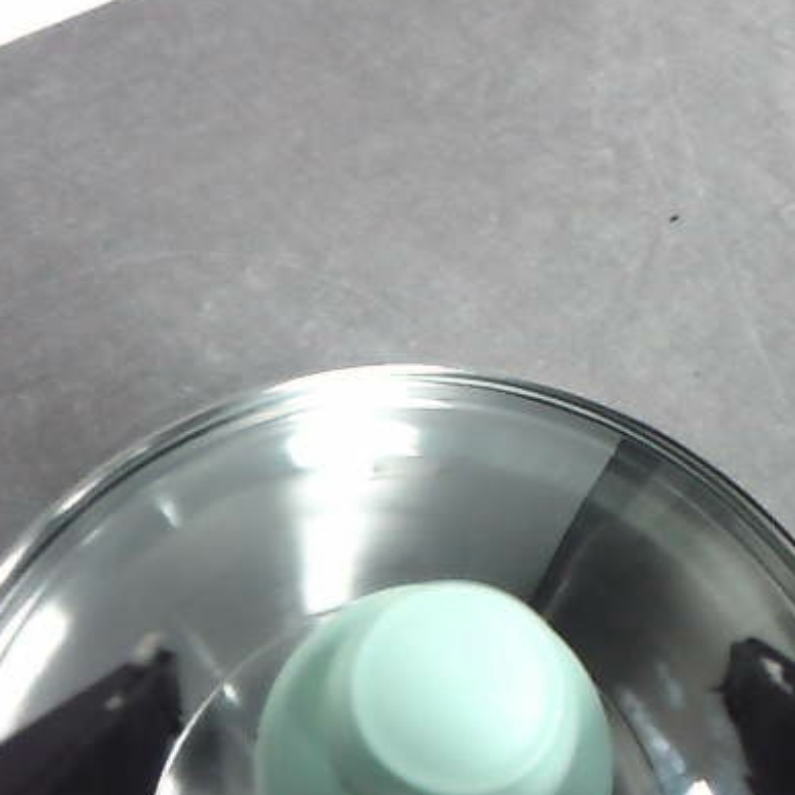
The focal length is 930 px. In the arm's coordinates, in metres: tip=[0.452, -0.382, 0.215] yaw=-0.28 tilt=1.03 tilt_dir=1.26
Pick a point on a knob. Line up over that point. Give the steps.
Knob: pixel (436, 748)
Spot straight below the gripper: (462, 672)
Gap right in the image ~ -0.003 m
Gap up in the image ~ -0.013 m
Image right, in the arm's axes = (cos(yaw), sin(yaw)) = (cos(-0.28), sin(-0.28)) = (0.961, -0.276)
Image up, in the arm's axes = (-sin(yaw), cos(yaw)) = (0.276, 0.961)
Move = gap right * image right + gap up * image up = -0.003 * (0.961, -0.276) + (-0.013) * (0.276, 0.961) = (-0.006, -0.012) m
Target = tip + move = (0.452, -0.382) + (-0.006, -0.012) = (0.446, -0.394) m
Distance to move = sqrt((-0.006)**2 + (-0.012)**2) = 0.013 m
Lined up before the move (within 0.02 m)? 0.013 < 0.02, so yes
